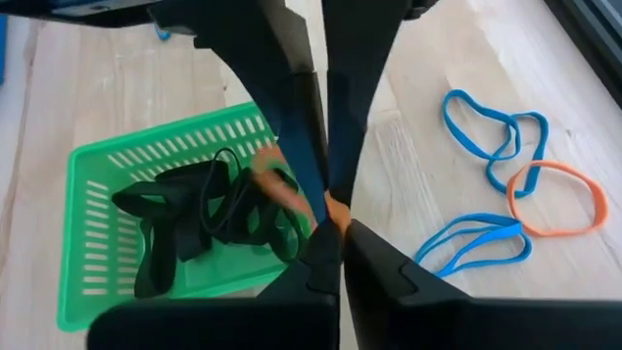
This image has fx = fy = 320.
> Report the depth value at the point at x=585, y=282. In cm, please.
19.7 cm
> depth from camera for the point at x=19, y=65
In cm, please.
32.2 cm
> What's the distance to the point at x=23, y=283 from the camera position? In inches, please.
9.2 in
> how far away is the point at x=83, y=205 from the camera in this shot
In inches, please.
7.9 in
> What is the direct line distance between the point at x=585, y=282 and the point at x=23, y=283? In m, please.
0.390 m
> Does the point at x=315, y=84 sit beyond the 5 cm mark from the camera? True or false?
True
